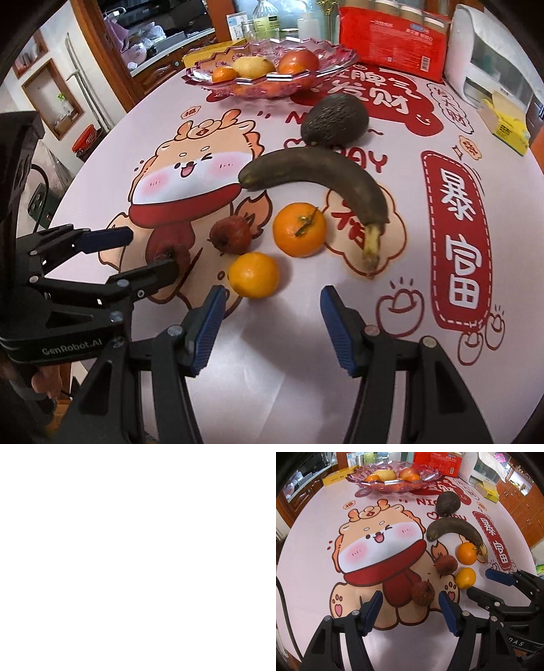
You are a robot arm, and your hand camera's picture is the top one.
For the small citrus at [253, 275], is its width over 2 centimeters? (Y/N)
Y
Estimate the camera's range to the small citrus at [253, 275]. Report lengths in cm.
around 13.1 centimeters
